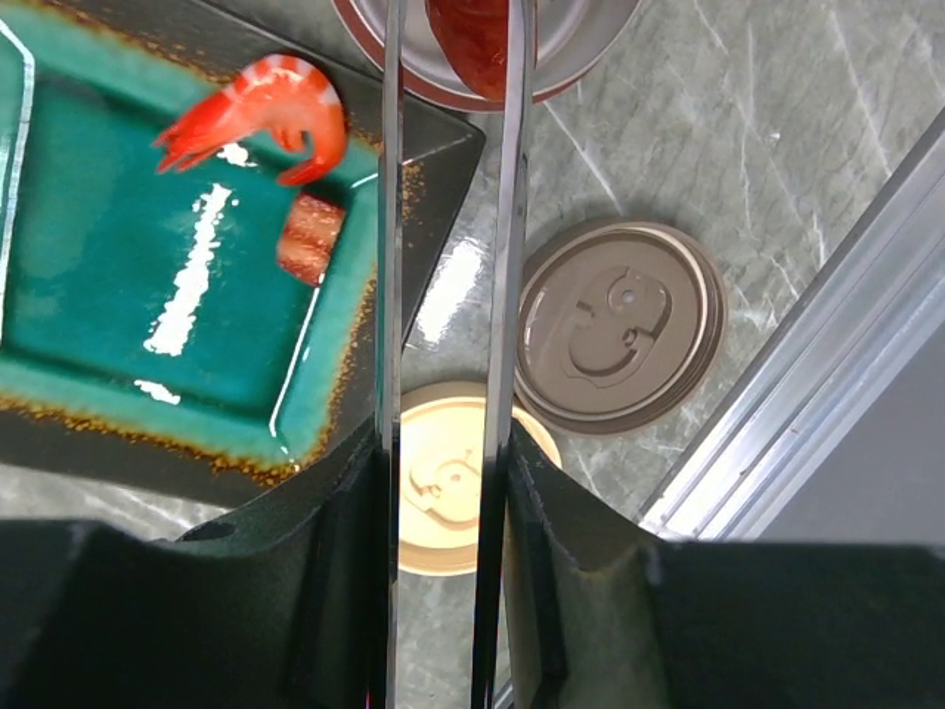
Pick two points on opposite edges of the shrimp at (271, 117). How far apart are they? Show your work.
Real span: about 5.6 cm
Edge pixels: (192, 108), (347, 127)
Span in pixels = sqrt((347 - 192)^2 + (127 - 108)^2) = 156 px
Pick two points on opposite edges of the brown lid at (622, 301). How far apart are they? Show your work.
Real span: about 11.3 cm
Edge pixels: (611, 431), (630, 222)
Span in pixels = sqrt((630 - 611)^2 + (431 - 222)^2) = 210 px
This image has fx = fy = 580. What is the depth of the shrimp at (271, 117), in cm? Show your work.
Distance = focal length * real span / span in pixels = 580 * 5.6 / 156 = 20.8 cm
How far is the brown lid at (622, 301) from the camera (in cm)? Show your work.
Distance = focal length * real span / span in pixels = 580 * 11.3 / 210 = 31.2 cm
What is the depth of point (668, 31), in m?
0.251
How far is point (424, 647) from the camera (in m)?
0.381
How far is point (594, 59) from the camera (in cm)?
20.6
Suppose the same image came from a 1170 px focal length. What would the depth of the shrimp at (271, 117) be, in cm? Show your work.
Distance = focal length * real span / span in pixels = 1170 * 5.6 / 156 = 42.0 cm
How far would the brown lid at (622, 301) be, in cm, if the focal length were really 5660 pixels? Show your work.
Distance = focal length * real span / span in pixels = 5660 * 11.3 / 210 = 304.6 cm
